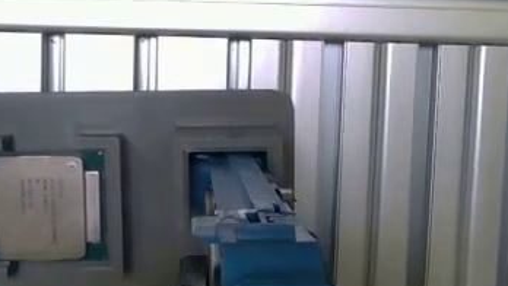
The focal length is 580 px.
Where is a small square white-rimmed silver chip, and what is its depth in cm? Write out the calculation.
Location: (38, 200)
Edge pixels: (37, 155), (37, 260)
Span in pixels = 260 - 155 = 105 px
Real span: about 4.2 cm
Depth = focal length * real span / span in pixels = 580 * 4.2 / 105 = 23.2 cm
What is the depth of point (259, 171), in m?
0.195
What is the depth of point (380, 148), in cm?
24.7
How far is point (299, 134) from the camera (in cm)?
24.7
